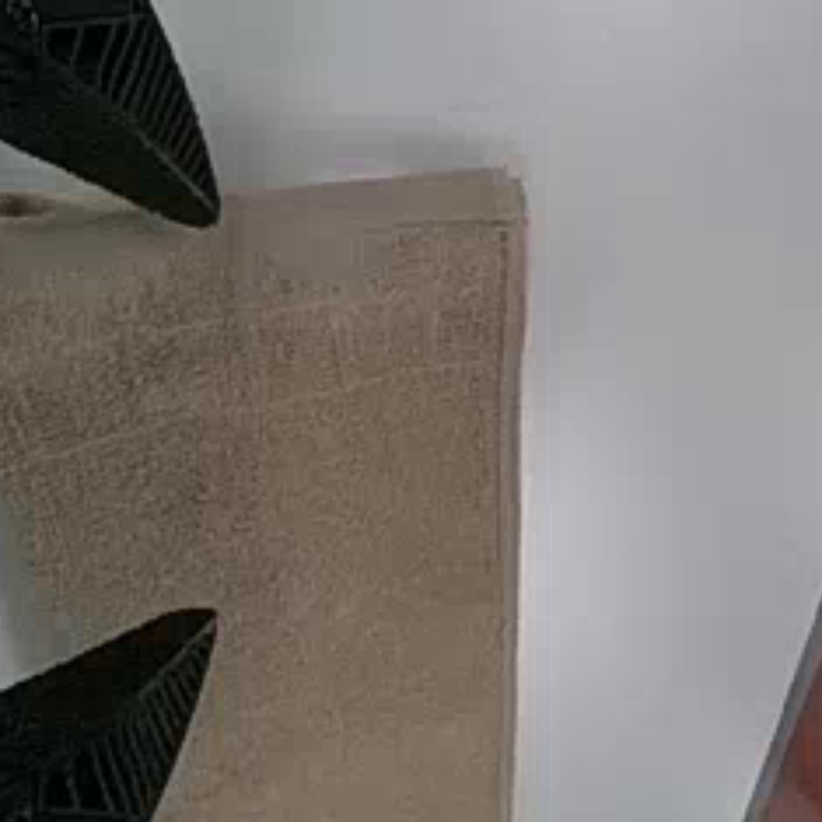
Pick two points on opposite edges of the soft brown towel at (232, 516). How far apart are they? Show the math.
True size: about 17.1 cm
Endpoints: (19, 526), (515, 503)
Size in pixels = sqrt((515 - 19)^2 + (526 - 503)^2) = 497 px
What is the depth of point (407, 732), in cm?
33.7
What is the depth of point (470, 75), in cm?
23.5
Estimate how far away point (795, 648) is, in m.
0.482
